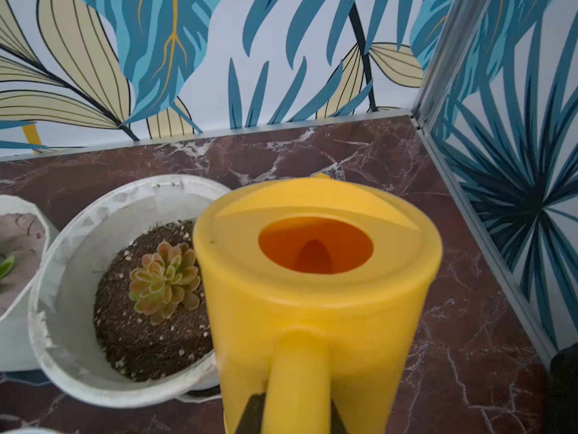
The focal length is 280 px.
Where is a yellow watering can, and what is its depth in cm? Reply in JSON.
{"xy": [272, 233], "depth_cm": 11.2}
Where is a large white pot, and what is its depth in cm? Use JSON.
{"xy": [152, 202], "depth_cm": 25.0}
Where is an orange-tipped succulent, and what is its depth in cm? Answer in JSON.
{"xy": [166, 280], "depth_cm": 22.5}
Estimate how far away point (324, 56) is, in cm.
44.5
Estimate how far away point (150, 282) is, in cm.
22.7
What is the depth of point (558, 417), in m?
0.261
